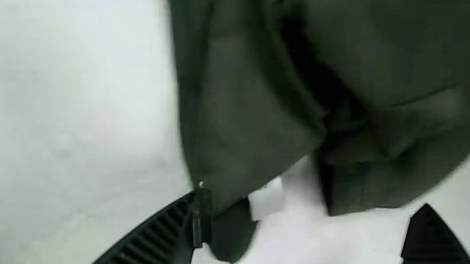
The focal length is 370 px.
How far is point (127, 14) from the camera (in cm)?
17.1
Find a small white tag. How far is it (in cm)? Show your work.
Location: (267, 201)
Edges: (251, 206), (283, 192)
Apparent span = √((283 − 251)² + (206 − 192)²) = 35 px
Actual span ≈ 1.5 cm
Depth = focal length × actual span / apparent span = 370 × 1.5 / 35 = 15.9 cm
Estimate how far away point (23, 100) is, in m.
0.186
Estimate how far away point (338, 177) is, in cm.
15.4
